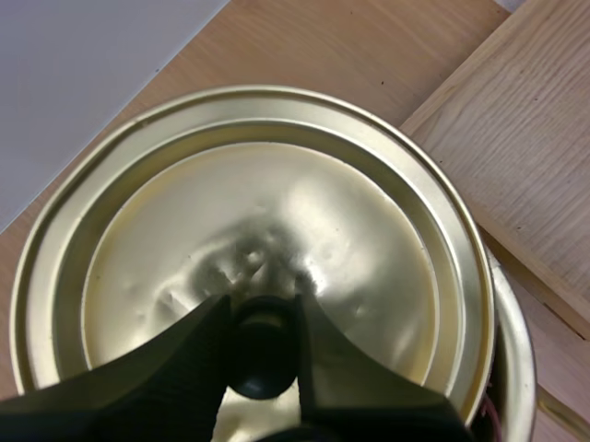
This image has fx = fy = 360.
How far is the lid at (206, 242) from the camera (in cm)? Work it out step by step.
True size ≈ 16.4 cm
Edge pixels: (33, 230), (487, 262)
Size in pixels = √((487 − 33)² + (262 − 230)²) = 455 px
Depth = focal length × true size ÷ size in pixels = 360 × 16.4 ÷ 455 = 13.0 cm
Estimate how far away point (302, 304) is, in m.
0.120
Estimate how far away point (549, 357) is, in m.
0.205
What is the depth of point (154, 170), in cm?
13.6
